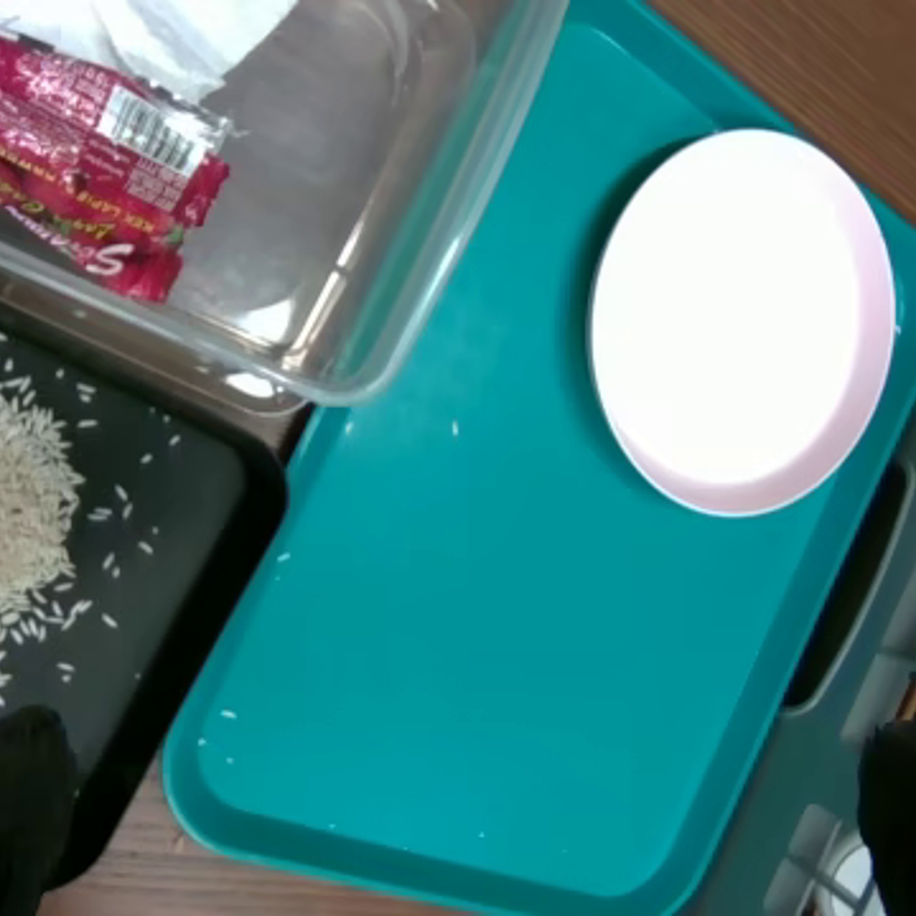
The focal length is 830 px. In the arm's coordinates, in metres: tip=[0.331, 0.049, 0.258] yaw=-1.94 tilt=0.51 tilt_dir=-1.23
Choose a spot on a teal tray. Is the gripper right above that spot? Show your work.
Teal tray: pixel (464, 739)
Where the gripper would land: (216, 462)
Error right in the image ≈ 0.111 m
Error up in the image ≈ -0.140 m
Image right, in the arm's axes = (cos(yaw), sin(yaw)) = (cos(-1.94), sin(-1.94)) = (-0.361, -0.933)
Image up, in the arm's axes = (-sin(yaw), cos(yaw)) = (0.933, -0.361)
Move = error right × image right + error up × image up = 0.111 × (-0.361, -0.933) + (-0.140) × (0.933, -0.361) = (-0.171, -0.053) m
New position = tip + move = (0.331, 0.049) + (-0.171, -0.053) = (0.160, -0.004) m
Distance to move = √((-0.171)² + (-0.053)²) = 0.179 m
Lined up (within 0.02 m)? 0.179 ≥ 0.02, so no
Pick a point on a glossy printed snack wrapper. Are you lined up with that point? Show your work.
Glossy printed snack wrapper: pixel (80, 151)
Where the gripper would land: (216, 462)
Error right in the image ≈ -0.044 m
Error up in the image ≈ 0.110 m
Image right, in the arm's axes = (cos(yaw), sin(yaw)) = (cos(-1.94), sin(-1.94)) = (-0.361, -0.933)
Image up, in the arm's axes = (-sin(yaw), cos(yaw)) = (0.933, -0.361)
Move = error right × image right + error up × image up = -0.044 × (-0.361, -0.933) + 0.110 × (0.933, -0.361) = (0.119, 0.001) m
New position = tip + move = (0.331, 0.049) + (0.119, 0.001) = (0.450, 0.050) m
Distance to move = √(0.119² + 0.001²) = 0.119 m
Lined up (within 0.02 m)? 0.119 ≥ 0.02, so no
